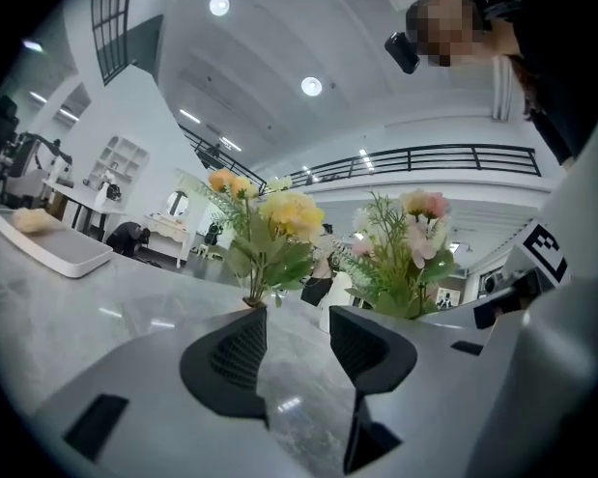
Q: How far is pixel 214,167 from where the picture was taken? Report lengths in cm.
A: 411.2cm
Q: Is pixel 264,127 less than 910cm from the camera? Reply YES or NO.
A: YES
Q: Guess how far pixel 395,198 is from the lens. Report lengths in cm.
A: 194.6cm
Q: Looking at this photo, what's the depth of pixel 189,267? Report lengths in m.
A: 2.554m
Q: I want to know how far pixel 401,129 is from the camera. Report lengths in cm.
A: 270.1cm
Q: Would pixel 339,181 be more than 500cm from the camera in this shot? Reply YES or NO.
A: NO
